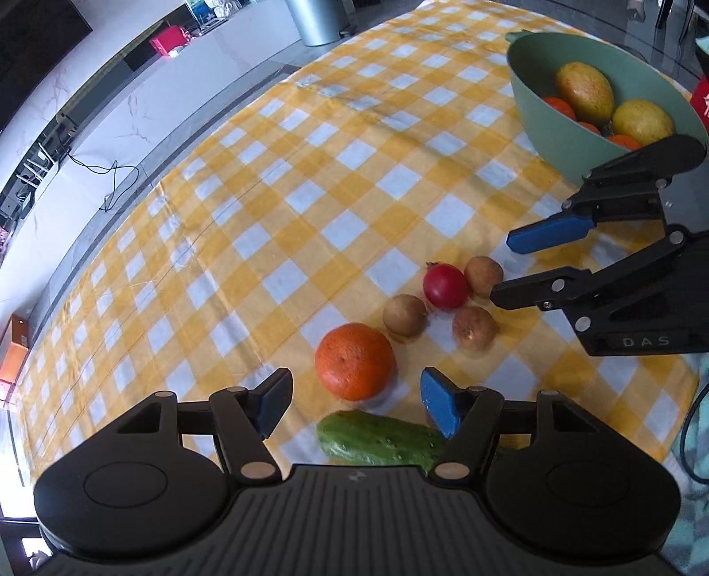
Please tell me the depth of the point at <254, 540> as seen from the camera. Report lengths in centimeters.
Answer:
About 4 centimeters.
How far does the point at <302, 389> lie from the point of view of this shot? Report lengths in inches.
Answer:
Its depth is about 9 inches.
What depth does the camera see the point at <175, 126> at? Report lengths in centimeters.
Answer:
Close to 122 centimeters.
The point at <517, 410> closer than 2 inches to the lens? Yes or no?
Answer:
No
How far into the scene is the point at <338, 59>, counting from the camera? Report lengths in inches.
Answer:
15 inches or so.
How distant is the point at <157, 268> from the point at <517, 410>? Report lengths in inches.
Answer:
~13 inches
